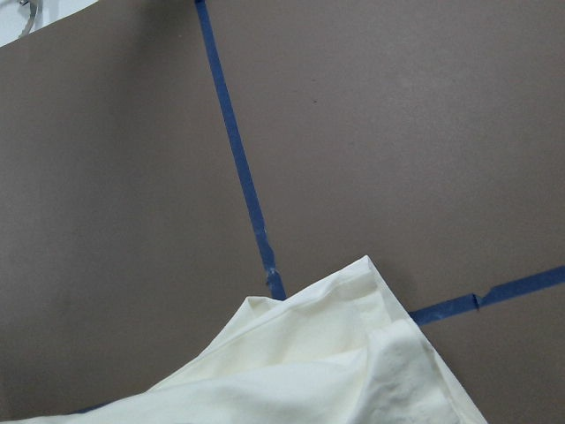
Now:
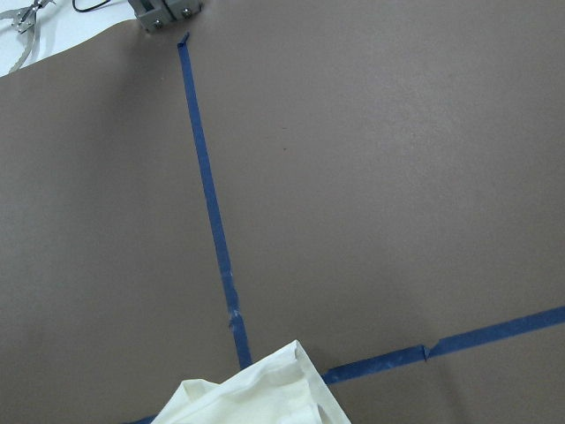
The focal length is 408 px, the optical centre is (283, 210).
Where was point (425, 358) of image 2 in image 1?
[478, 307]
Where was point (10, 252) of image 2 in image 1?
[28, 219]
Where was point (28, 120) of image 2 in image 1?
[40, 85]
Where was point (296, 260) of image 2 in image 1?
[334, 213]
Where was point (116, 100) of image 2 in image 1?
[132, 60]
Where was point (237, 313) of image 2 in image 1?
[273, 270]
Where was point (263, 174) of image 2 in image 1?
[294, 128]
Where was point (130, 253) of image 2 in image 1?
[156, 215]
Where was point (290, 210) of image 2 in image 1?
[324, 164]
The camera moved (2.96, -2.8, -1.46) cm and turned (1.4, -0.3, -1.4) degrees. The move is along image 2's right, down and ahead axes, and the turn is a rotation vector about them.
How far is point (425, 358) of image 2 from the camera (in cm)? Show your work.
Match in image 1: (478, 307)
Lens distortion: small
With the camera's turn undone = (478, 307) rotated by (-1.4, 0.3, 1.4) degrees = (479, 323)
Shift in x = 479 - 425 = 54 px
Pixels from centre = 479 - 283 = 196 px
Depth = (focal length · move right - pixels from centre · move ahead) / shift = (408 · 2.96 - 196 · (-1.46)) / 54 = (1207.68 - (-286.16)) / 54 = 1493.84 / 54 = 27.7 cm
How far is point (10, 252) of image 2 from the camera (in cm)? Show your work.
Match in image 1: (28, 219)
Lens distortion: small
With the camera's turn undone = (28, 219) rotated by (-1.4, 0.3, 1.4) degrees = (31, 223)
Shift in y = 223 - 252 = -29 px
Pixels from centre = 223 - 210 = 13 px
Depth = (focal length · move down - pixels from centre · move ahead) / shift = (408 · (-2.8) - 13 · (-1.46)) / (-29) = (-1142.4 - (-18.98)) / (-29) = -1123.42 / (-29) = 38.7 cm
